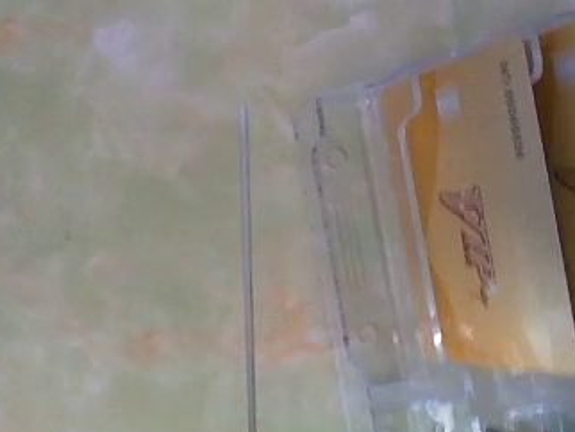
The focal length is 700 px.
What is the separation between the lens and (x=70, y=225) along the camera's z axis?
24.2 cm

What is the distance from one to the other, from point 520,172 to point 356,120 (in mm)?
78

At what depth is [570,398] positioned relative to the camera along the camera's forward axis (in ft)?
0.60

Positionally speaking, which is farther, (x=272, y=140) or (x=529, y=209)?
(x=272, y=140)

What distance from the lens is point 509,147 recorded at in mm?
182

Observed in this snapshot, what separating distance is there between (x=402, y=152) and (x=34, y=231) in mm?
130

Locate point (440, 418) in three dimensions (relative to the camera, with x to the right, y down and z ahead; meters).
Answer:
(0.052, 0.070, 0.241)

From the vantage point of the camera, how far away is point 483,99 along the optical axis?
187mm

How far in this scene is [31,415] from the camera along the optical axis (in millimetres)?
240

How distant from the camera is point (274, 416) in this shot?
0.796ft

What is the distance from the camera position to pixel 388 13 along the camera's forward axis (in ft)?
0.81

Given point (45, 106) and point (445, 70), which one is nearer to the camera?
point (445, 70)

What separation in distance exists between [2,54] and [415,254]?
0.527 feet

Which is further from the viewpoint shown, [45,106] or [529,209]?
[45,106]

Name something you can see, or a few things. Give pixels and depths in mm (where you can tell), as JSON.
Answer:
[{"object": "credit cards", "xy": [566, 229], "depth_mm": 183}, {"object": "thin card", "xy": [247, 300], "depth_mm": 241}, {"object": "clear plastic tray", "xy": [350, 249]}]

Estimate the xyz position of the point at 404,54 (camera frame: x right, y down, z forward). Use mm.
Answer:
(41, -56, 247)

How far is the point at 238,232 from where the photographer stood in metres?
0.24
